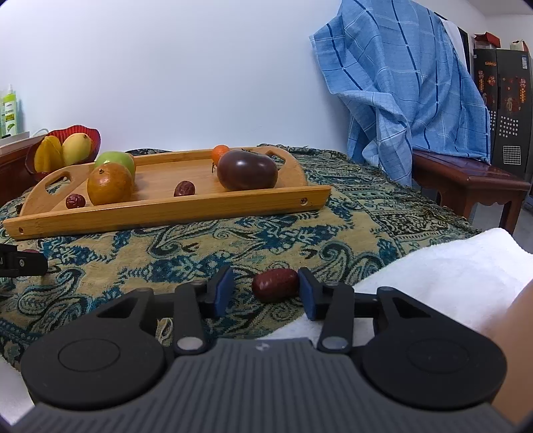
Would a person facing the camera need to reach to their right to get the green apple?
yes
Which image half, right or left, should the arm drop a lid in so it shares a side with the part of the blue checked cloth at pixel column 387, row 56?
right
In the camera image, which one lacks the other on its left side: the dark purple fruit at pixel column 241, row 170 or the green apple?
the green apple
